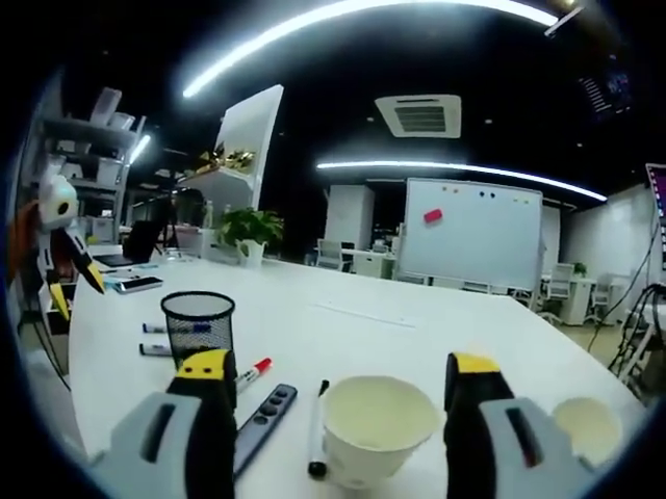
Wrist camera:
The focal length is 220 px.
Q1. The laser pointer at (260, 426) or the paper cup at (375, 428): which one is farther away from the camera?
A1. The laser pointer is farther.

Q2. Tell me the distance between the camera and the surface at (501, 198).
A2. Estimated at 1020 millimeters.

Q3. By what amount is the surface at (387, 111) deeper than the surface at (496, 207)?
A3. The surface at (387, 111) is farther by 1156 millimeters.

